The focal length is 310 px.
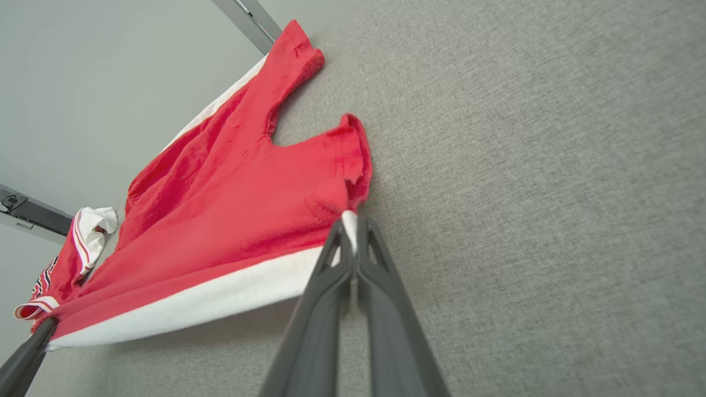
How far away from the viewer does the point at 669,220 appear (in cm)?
10.7

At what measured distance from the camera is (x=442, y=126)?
0.18m

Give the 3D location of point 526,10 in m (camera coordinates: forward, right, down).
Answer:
(0.187, 0.106, -0.115)

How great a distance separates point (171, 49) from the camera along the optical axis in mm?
709

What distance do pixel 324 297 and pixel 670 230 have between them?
0.12 metres

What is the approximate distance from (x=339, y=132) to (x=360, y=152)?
0.03 m

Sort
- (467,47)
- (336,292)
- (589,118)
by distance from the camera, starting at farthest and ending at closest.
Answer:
1. (467,47)
2. (589,118)
3. (336,292)

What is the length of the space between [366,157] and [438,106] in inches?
2.07

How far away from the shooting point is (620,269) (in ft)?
0.36

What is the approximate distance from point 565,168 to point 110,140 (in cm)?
110.5

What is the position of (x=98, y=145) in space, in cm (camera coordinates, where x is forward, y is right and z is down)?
(87.5, -76.4, -16.1)

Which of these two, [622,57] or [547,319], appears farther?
[622,57]

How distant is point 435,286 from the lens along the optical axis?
0.14 m

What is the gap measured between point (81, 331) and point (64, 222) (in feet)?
3.85

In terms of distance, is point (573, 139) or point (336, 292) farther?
point (573, 139)

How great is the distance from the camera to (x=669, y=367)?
0.307 ft

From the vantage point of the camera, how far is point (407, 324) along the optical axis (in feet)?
0.21

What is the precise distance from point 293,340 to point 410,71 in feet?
0.67

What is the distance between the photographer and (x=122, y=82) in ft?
2.46

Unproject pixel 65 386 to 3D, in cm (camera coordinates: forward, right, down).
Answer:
(32.7, -33.7, 22.1)

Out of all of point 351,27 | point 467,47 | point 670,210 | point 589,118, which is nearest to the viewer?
point 670,210

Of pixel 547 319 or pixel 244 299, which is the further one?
pixel 244 299

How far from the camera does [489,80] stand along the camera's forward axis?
0.581 ft
